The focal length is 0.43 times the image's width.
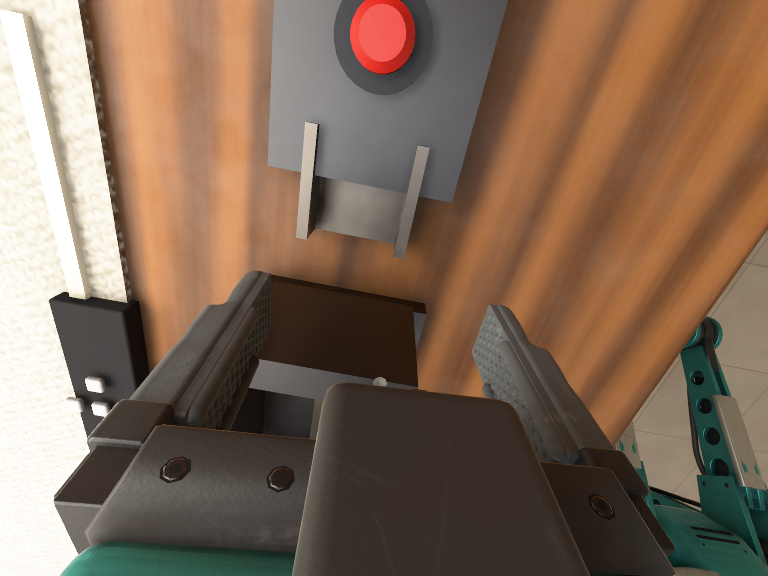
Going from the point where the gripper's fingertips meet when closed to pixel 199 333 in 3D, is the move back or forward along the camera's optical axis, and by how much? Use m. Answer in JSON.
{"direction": "back", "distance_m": 0.053}

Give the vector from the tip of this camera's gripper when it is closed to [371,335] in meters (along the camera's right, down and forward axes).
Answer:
(-0.004, 0.014, 0.031)

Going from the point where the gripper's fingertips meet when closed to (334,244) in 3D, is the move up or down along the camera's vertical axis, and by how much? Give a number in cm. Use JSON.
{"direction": "up", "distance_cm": 4.0}

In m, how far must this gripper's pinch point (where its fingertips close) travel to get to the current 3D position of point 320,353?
0.035

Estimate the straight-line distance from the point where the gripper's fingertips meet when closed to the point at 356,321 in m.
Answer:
0.043

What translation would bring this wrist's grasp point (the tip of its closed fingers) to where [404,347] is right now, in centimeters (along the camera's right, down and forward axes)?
(1.3, 1.9, 2.7)

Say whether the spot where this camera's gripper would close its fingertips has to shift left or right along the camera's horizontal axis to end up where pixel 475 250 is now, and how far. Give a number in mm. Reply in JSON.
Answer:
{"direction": "right", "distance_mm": 61}

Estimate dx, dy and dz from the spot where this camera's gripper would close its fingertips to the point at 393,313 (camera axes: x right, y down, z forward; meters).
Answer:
(0.008, 0.003, 0.056)

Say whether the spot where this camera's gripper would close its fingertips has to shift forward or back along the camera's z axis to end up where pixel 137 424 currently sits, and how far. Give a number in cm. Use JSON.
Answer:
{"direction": "back", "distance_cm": 8.3}

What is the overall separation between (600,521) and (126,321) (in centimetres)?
28.0

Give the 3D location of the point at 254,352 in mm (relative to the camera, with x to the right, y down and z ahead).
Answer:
(-50, 25, 134)

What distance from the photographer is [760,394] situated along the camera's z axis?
48.63 inches

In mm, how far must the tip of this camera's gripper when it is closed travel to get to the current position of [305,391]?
50

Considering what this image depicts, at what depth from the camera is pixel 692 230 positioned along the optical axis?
21.2 centimetres

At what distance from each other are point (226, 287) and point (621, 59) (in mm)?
265

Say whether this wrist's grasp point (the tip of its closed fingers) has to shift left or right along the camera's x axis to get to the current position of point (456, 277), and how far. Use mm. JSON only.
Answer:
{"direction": "right", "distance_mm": 51}

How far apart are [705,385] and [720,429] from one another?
2.94 inches

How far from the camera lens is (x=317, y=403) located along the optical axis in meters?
0.246

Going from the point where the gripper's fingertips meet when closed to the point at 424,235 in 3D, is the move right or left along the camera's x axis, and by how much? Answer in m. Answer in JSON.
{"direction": "right", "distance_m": 0.028}

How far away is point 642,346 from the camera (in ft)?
0.822
